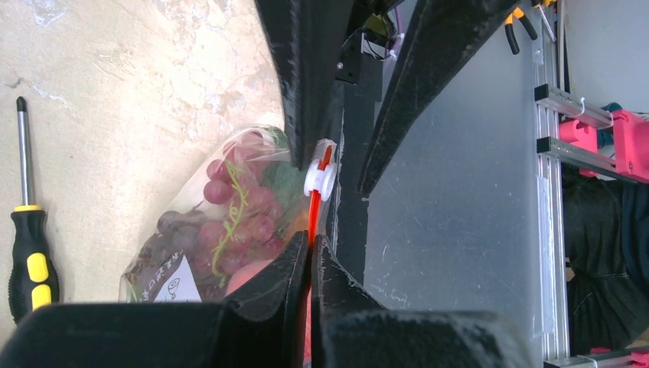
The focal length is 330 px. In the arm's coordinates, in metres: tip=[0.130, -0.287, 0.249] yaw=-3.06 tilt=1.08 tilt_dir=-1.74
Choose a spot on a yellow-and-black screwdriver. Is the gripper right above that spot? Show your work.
Yellow-and-black screwdriver: pixel (34, 279)
Where the gripper would land: (226, 243)
Error right in the image: about -0.153 m
Error up in the image: about -0.031 m
Image right, in the arm's axes = (cos(yaw), sin(yaw)) = (cos(-3.06), sin(-3.06)) = (-0.997, -0.082)
Image up, in the arm's axes = (-sin(yaw), cos(yaw)) = (0.082, -0.997)
Move = error right * image right + error up * image up = -0.153 * (-0.997, -0.082) + (-0.031) * (0.082, -0.997) = (0.150, 0.043) m
Target = tip + move = (0.130, -0.287) + (0.150, 0.043) = (0.280, -0.244) m
Distance to move = sqrt(0.150^2 + 0.043^2) = 0.156 m
Lined up (within 0.02 m)? 0.156 >= 0.02, so no
